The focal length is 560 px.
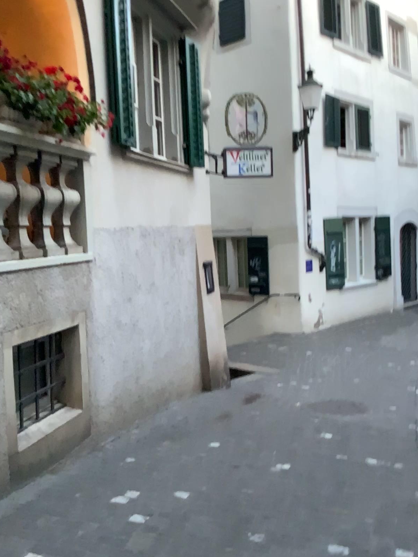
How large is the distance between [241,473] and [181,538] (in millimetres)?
1103

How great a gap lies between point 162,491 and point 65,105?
2.69 metres

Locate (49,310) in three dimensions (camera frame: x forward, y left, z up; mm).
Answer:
(4063, 1157, -229)

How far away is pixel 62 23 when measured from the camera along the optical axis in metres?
4.48

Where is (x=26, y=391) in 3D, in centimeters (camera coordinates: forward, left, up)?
(396, 129, -79)

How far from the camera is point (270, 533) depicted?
310 centimetres

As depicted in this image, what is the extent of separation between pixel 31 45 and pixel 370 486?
13.9 ft

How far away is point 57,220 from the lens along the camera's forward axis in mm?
4251

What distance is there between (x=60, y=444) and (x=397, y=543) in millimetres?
2410

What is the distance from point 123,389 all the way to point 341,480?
80.8 inches

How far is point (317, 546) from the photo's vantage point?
297cm

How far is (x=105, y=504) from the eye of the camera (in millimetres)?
3433

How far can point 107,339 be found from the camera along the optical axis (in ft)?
16.0

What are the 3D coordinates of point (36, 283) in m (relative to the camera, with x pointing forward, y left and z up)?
(3.90, 1.21, -0.04)

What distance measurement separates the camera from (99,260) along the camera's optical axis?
15.8 feet

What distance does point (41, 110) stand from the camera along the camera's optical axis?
3632 mm

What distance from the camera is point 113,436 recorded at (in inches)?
190
